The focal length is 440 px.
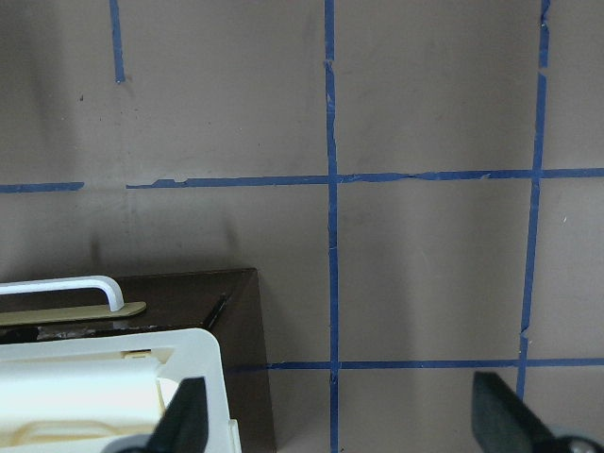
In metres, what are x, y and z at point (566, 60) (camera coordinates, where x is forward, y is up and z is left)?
(0.483, 0.185, -0.292)

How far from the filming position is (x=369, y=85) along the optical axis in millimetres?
495

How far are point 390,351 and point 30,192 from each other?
483mm

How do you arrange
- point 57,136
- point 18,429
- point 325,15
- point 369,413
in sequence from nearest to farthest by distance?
1. point 18,429
2. point 325,15
3. point 57,136
4. point 369,413

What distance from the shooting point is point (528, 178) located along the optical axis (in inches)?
20.03

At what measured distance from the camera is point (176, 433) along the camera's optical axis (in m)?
0.112

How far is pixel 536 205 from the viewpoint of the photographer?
0.514 meters

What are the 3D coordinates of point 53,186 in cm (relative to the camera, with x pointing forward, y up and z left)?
(52.5, 5.0, 30.0)

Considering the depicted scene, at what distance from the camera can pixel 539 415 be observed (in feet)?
1.850

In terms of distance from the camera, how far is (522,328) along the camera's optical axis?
54.3cm

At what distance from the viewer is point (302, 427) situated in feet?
1.894

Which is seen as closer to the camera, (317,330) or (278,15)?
(278,15)

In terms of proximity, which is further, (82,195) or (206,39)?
(82,195)

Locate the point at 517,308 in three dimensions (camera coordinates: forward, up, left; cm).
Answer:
(53.8, -9.9, -26.4)

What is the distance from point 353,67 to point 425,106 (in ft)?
0.303

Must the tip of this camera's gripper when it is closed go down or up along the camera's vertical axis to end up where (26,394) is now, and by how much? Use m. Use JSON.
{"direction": "down", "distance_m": 0.049}

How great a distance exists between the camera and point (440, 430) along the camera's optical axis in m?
0.573

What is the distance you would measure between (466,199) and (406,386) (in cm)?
24.9

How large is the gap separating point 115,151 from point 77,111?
0.202ft

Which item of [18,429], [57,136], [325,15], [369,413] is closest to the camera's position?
[18,429]

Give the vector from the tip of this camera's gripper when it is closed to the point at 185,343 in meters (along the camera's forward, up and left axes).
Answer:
(0.149, -0.024, 0.095)

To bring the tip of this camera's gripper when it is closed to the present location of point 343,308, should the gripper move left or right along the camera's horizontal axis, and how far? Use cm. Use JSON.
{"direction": "right", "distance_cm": 3.7}

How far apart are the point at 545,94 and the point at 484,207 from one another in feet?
0.461

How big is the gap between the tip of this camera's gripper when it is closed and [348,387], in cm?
43.3

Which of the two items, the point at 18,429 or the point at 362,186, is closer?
the point at 18,429

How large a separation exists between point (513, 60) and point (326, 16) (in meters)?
0.214

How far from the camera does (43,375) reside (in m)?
0.280
